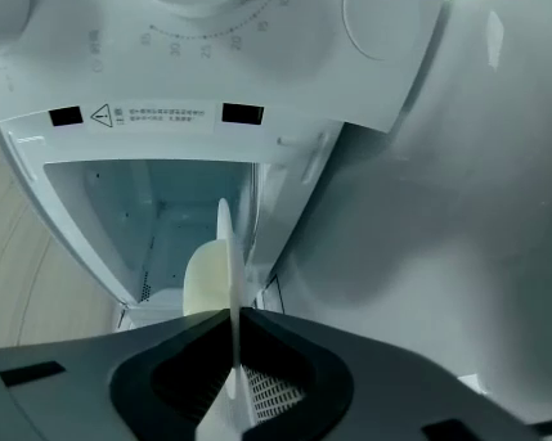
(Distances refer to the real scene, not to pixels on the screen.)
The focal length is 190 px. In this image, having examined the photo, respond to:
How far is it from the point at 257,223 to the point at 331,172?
0.078 m

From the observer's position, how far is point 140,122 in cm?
8.3

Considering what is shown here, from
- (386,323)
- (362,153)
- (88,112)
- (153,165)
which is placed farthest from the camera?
(153,165)

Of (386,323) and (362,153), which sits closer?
(386,323)

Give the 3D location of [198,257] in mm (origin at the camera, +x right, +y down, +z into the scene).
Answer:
(-57, 29, 137)

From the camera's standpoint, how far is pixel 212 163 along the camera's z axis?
0.403 m

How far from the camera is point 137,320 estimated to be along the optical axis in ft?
0.814

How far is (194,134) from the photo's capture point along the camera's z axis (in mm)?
98

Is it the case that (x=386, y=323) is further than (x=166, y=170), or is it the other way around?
(x=166, y=170)

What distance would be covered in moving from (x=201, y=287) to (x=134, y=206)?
0.924 ft

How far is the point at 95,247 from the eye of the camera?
0.489 feet

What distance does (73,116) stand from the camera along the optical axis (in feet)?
0.209

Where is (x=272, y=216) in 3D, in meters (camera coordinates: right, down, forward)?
(-0.003, -0.003, 0.170)

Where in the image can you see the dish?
(206, 273)

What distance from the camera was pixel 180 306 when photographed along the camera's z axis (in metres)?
0.289

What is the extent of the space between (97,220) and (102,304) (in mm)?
3680

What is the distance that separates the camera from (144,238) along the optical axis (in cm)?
32.6

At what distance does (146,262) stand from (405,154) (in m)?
0.399
